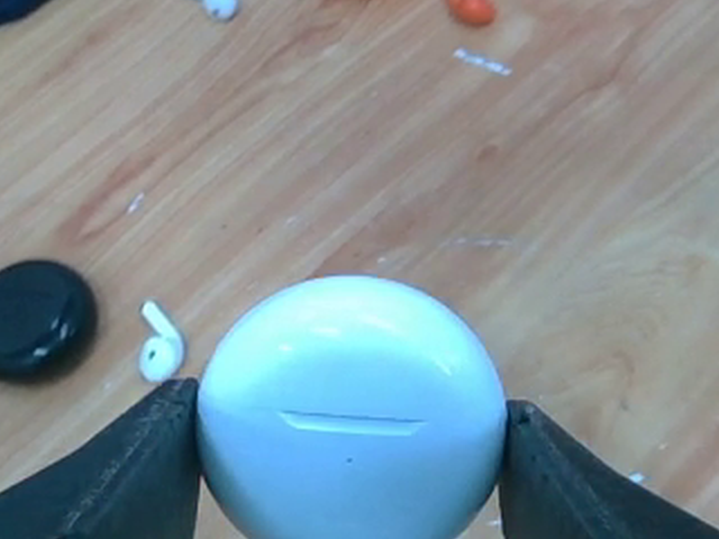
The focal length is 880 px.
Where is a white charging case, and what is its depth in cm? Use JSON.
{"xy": [353, 398], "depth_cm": 12.7}
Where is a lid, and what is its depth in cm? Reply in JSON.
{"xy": [30, 324], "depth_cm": 31.2}
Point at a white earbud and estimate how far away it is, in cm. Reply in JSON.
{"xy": [165, 351], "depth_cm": 31.5}
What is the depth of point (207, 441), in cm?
13.3
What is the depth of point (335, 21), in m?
0.393
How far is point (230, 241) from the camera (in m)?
0.344
